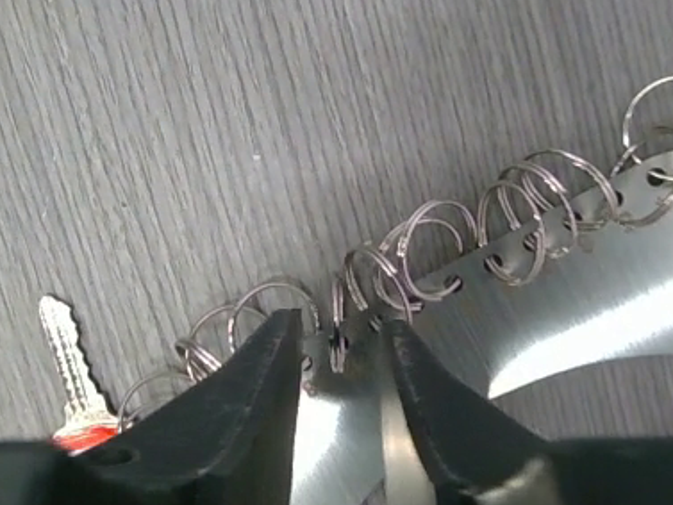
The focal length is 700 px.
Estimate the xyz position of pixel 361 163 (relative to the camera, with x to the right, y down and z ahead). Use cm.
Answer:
(0.6, -2.0, 16.0)

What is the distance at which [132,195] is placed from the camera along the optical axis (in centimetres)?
16.8

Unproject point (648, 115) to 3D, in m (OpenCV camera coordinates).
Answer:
(0.069, -0.030, 0.152)

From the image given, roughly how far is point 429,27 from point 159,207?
0.075 m

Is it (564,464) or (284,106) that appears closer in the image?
(564,464)

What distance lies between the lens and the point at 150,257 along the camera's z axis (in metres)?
0.169

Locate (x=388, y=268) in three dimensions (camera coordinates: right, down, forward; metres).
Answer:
(0.012, 0.004, 0.162)

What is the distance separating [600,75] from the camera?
152 mm

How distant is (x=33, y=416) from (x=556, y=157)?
143 mm

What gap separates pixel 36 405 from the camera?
0.586 ft

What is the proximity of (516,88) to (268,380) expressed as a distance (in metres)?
0.089

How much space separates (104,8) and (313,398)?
0.342 ft

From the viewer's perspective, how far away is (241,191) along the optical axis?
0.540ft

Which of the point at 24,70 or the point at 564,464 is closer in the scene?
the point at 564,464

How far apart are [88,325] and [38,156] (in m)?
0.043

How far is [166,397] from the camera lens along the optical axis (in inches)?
6.86

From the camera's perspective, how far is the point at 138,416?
176 millimetres

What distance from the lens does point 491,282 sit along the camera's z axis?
0.160 m

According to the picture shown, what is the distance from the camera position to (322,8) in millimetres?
156

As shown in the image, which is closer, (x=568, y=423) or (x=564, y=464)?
(x=564, y=464)
